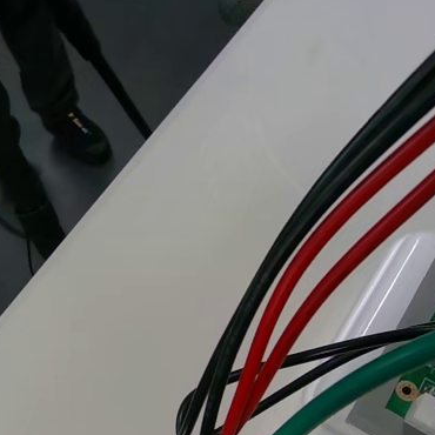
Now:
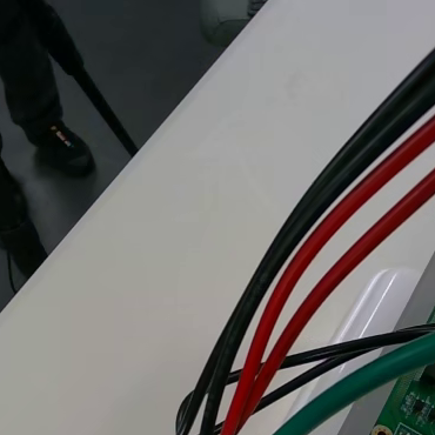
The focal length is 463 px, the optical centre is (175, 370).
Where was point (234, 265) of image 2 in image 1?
[254, 237]
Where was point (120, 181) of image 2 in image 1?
[138, 157]
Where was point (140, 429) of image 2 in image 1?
[161, 400]
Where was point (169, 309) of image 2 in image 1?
[189, 282]
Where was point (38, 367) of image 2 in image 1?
[59, 340]
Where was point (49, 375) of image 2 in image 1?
[71, 348]
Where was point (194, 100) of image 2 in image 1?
[212, 74]
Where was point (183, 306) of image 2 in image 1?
[203, 279]
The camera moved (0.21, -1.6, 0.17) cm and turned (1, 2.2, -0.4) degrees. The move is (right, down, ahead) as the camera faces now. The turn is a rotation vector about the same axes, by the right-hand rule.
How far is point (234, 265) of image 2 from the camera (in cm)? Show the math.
Same point in image 1: (254, 237)
Lens distortion: small
With the camera's turn undone = (254, 237) rotated by (-1, -2.2, 0.4) degrees = (236, 247)
Shift in y = 247 − 265 = -18 px
Pixels from centre = 247 − 370 = -123 px
Depth = (focal length × move down − pixels from centre × move ahead) / shift = (463 × (-1.6) − (-123) × 0.17) / (-18) = (-740.8 − (-20.91)) / (-18) = -719.89 / (-18) = 40.0 cm
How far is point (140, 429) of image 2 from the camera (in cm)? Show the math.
Same point in image 1: (161, 400)
Lens distortion: small
With the camera's turn undone = (161, 400) rotated by (-1, -2.2, 0.4) degrees = (143, 408)
Shift in y = 408 − 429 = -21 px
Pixels from centre = 408 − 370 = 38 px
Depth = (focal length × move down − pixels from centre × move ahead) / shift = (463 × (-1.6) − 38 × 0.17) / (-21) = (-740.8 − 6.46) / (-21) = -747.26 / (-21) = 35.6 cm
